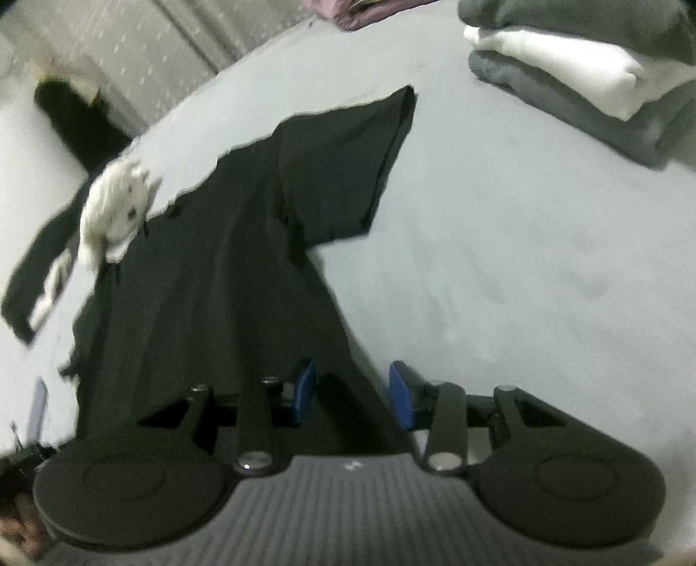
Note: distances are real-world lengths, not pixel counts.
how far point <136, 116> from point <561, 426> Roughly 2811mm
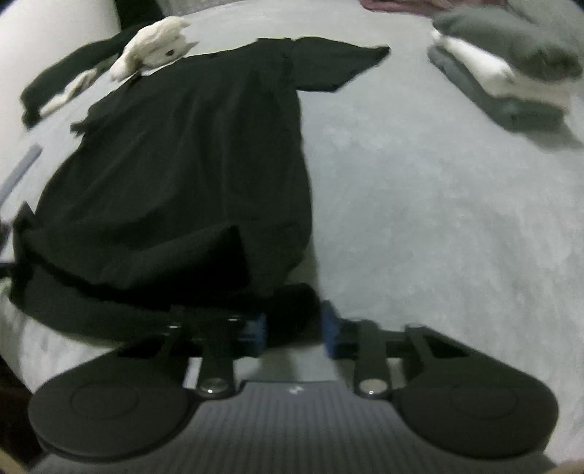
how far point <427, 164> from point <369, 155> Roughly 53mm
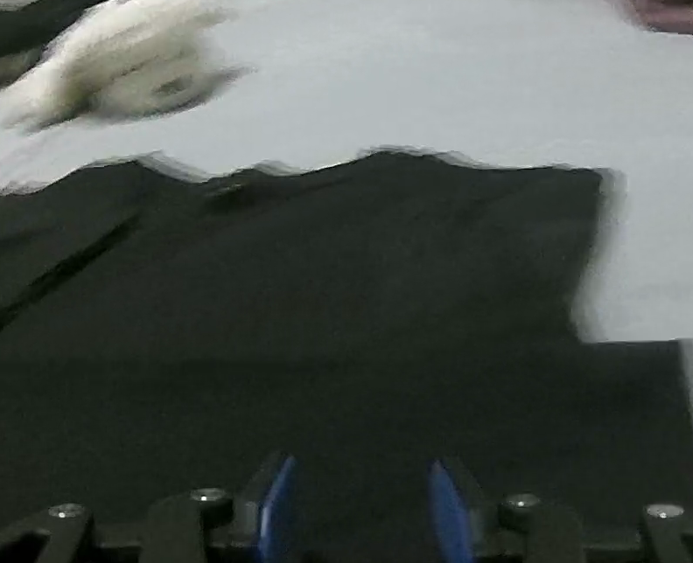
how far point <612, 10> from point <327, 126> Roughly 619mm
